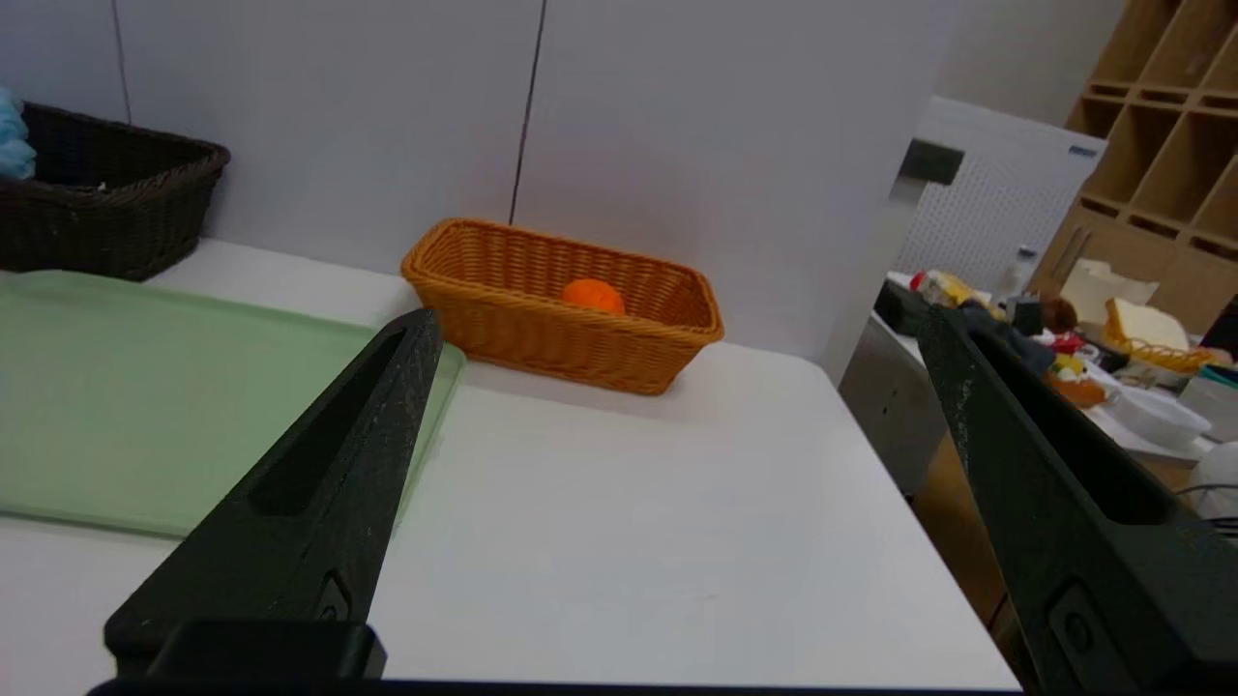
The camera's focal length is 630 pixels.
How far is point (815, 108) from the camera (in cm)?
64.7
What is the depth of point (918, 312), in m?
0.929
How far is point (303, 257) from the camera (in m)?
0.715
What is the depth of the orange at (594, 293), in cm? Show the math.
Actual size ≈ 5.5 cm
Opposite edges: (566, 287), (622, 300)
Apparent size = √((622 − 566)² + (300 − 287)²) = 57 px
Depth = focal length × actual size / apparent size = 630 × 5.5 / 57 = 60.8 cm
